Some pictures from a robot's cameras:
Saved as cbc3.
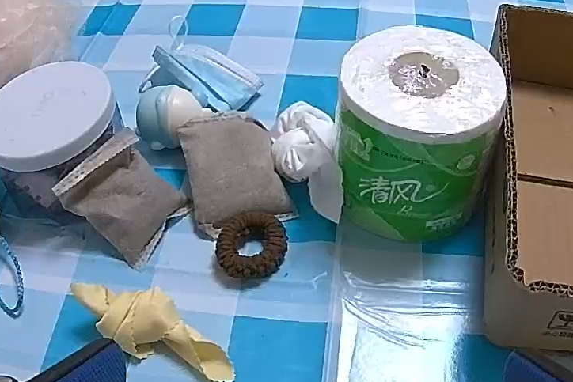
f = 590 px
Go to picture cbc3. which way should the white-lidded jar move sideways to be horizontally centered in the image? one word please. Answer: Right
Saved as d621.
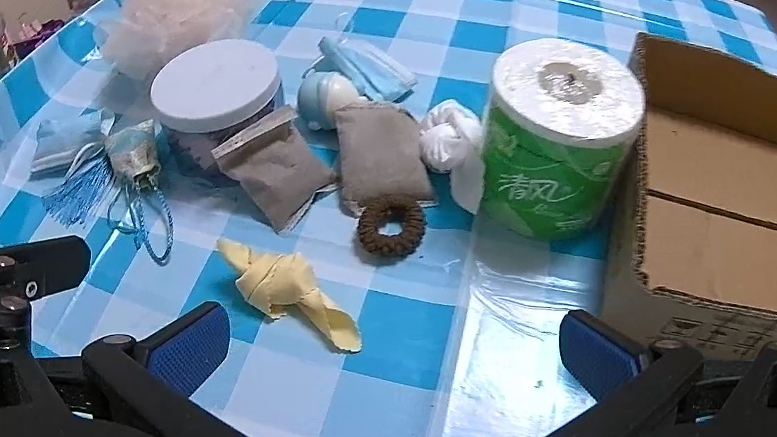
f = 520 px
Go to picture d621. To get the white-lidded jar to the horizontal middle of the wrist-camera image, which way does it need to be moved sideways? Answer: Right
